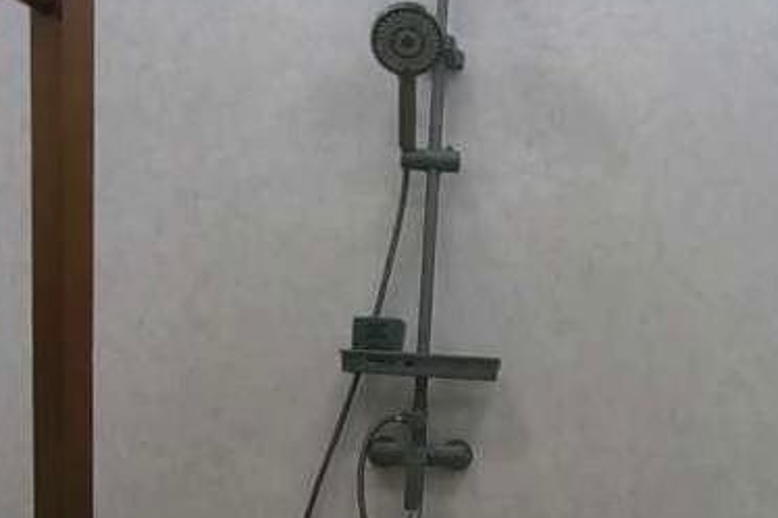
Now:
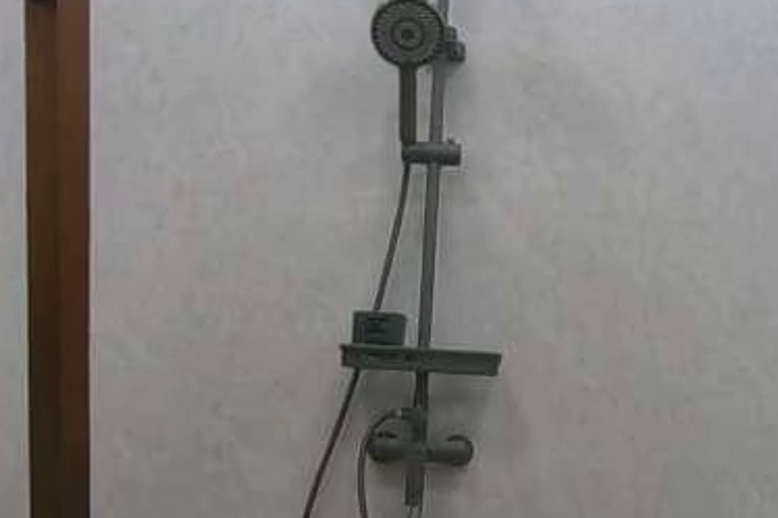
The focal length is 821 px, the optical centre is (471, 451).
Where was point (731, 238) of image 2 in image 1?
[728, 243]
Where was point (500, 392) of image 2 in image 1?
[499, 396]
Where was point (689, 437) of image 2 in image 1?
[687, 441]
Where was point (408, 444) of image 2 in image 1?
[408, 448]
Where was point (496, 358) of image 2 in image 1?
[495, 363]
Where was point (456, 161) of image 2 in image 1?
[455, 167]
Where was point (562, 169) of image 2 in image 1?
[561, 175]
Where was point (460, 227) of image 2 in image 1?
[460, 233]
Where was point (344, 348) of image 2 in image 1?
[344, 353]
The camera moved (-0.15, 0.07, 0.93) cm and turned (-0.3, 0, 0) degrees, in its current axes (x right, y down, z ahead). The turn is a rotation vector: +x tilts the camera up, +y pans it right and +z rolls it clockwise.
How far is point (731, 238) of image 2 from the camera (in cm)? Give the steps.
Match in image 1: (728, 243)
Lens distortion: small
Without the rotation = (728, 243) rotated by (0.3, 0, 0) degrees = (728, 238)
Shift in x = 728 − 731 = -3 px, too small to triangulate
Estimated depth ≈ 150.0 cm
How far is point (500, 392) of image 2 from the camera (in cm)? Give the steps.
Match in image 1: (499, 396)
Lens distortion: small
Without the rotation = (499, 396) rotated by (0.3, 0, 0) degrees = (499, 392)
Shift in x = 499 − 500 = -1 px, too small to triangulate
Estimated depth ≈ 153.6 cm
